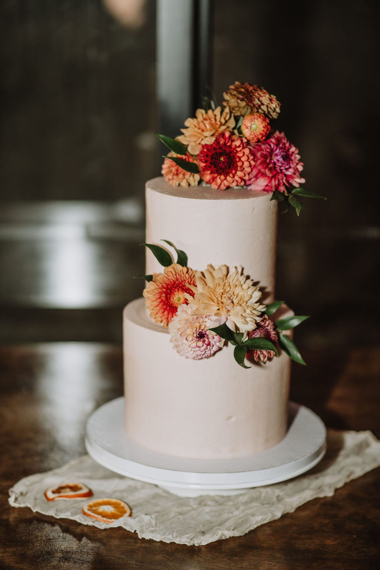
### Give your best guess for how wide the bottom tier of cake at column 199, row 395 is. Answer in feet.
0.7 feet

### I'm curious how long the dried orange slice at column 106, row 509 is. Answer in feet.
0.2 feet

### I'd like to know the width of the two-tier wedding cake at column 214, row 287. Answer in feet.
0.6 feet

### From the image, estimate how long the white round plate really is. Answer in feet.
0.9 feet

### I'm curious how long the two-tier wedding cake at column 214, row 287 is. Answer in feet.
1.5 feet

